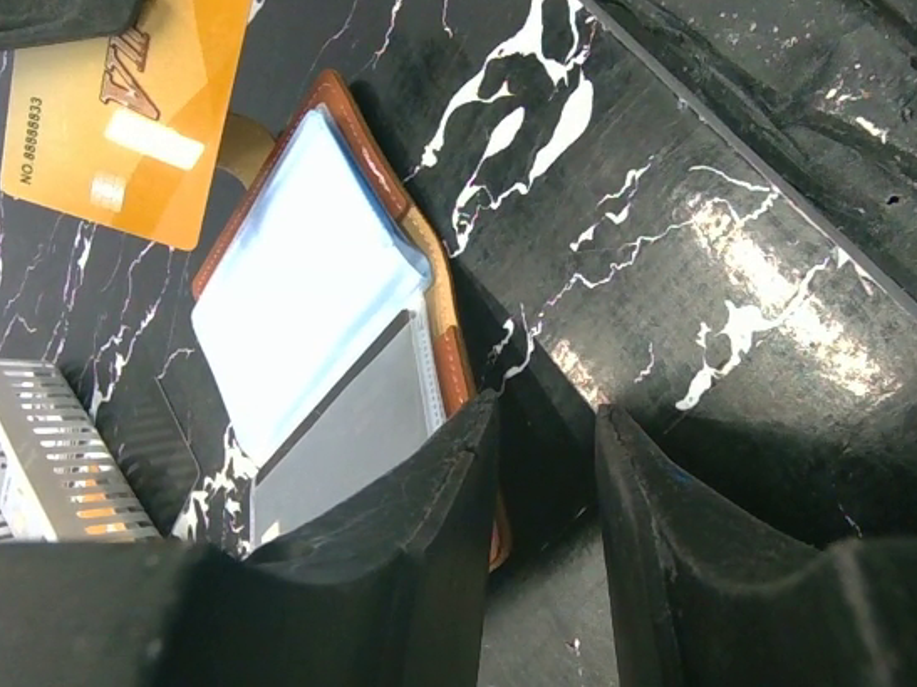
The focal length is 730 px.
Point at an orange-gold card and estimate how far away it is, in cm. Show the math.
Position in the image: (116, 114)
Endpoints: (25, 50), (229, 97)
Apparent size = √((229 - 25)² + (97 - 50)²) = 209 px
True size ≈ 5.3 cm
Depth = focal length × true size / apparent size = 730 × 5.3 / 209 = 18.5 cm
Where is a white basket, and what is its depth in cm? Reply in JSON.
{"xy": [52, 496], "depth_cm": 27.0}
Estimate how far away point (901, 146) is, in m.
0.130
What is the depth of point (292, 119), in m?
0.231
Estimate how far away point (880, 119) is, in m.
0.132
